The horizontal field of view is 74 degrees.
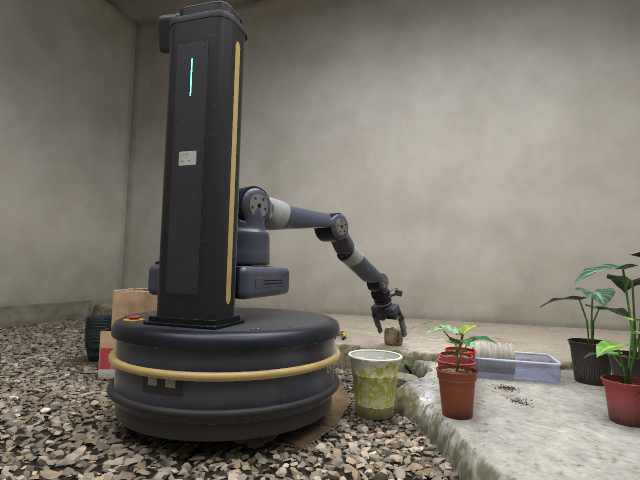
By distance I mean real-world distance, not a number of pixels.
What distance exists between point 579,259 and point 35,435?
8.744 feet

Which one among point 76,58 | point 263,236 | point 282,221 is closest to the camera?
point 263,236

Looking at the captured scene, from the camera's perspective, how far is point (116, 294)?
1487 millimetres

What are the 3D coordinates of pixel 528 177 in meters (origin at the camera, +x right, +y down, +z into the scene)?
(1.277, -0.383, 2.603)

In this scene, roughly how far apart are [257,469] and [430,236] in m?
2.142

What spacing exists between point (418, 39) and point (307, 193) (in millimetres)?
1285

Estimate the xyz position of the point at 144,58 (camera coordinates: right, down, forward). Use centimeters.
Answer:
(-148.5, -153.6, 359.6)

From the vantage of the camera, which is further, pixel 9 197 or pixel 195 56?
pixel 9 197

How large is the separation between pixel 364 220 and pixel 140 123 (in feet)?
6.886

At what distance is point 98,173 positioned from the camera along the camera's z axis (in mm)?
3267

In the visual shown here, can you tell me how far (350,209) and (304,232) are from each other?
370 millimetres

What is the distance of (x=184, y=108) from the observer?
974 mm

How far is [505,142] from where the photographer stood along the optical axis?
8.723 feet

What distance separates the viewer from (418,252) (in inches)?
109.18

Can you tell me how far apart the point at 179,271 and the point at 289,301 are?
211.4cm

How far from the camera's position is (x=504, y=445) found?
820mm

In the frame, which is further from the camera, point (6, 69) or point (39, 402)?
point (6, 69)

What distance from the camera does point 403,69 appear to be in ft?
9.500

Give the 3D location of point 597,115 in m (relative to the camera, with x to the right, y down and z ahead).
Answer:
(1.641, -0.736, 2.512)

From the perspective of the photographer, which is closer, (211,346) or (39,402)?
(211,346)

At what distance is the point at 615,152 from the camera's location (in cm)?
246.9

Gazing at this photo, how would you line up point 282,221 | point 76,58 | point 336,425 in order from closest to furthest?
point 336,425, point 282,221, point 76,58

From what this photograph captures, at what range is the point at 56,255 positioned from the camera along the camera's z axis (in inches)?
115.23
